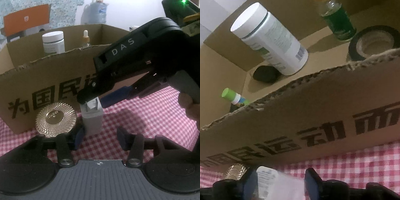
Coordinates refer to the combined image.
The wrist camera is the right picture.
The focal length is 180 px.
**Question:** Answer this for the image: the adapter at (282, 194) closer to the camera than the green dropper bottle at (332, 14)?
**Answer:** Yep.

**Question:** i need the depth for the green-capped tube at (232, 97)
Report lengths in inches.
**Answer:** 9.6 in.

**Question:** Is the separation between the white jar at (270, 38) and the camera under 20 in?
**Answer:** Yep.

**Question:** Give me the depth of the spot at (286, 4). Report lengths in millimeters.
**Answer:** Depth: 256 mm.

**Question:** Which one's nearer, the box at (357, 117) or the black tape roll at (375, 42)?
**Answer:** The box sits closer.

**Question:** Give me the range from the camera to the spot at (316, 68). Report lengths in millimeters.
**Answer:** Around 252 mm.

